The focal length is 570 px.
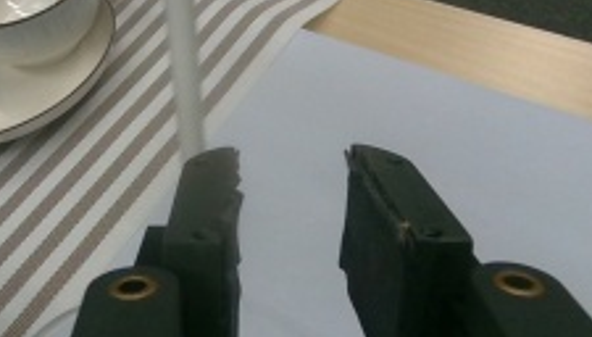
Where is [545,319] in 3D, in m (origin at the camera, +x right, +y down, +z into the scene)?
(0.027, 0.017, 0.066)

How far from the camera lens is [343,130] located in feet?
1.241

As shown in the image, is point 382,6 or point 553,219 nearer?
point 553,219

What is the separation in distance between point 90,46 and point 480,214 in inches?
11.48

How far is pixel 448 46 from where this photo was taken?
0.450 metres

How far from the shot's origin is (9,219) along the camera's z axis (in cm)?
35.1

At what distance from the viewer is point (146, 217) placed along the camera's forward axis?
1.135 ft

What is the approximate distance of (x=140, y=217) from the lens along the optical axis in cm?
34.6

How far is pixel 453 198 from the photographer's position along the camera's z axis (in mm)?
343

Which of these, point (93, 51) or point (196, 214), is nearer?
point (196, 214)

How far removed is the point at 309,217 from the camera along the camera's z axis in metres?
0.341

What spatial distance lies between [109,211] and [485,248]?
22.2 centimetres

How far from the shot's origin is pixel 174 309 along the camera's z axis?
6.3cm

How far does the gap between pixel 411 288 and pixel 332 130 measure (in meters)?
0.303

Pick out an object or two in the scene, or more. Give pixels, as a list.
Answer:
- stick (177,9)

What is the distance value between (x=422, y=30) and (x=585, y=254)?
8.62 inches

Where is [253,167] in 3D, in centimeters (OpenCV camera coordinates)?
(-2.8, -0.1, 36.5)

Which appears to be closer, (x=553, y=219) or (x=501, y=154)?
(x=553, y=219)
